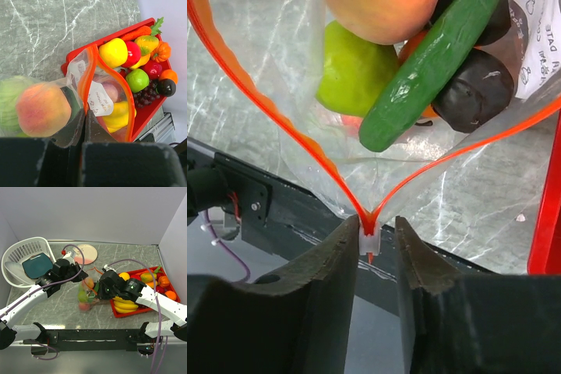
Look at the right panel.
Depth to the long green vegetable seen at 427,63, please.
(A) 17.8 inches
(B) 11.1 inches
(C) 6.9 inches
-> (C) 6.9 inches
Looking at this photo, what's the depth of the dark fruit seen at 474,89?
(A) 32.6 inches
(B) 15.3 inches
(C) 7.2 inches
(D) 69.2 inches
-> (C) 7.2 inches
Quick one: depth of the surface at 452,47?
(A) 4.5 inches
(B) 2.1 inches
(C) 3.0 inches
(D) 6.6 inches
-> (D) 6.6 inches
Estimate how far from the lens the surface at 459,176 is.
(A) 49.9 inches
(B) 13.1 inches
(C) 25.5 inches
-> (B) 13.1 inches
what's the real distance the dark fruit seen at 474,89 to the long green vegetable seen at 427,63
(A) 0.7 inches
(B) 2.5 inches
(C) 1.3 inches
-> (C) 1.3 inches
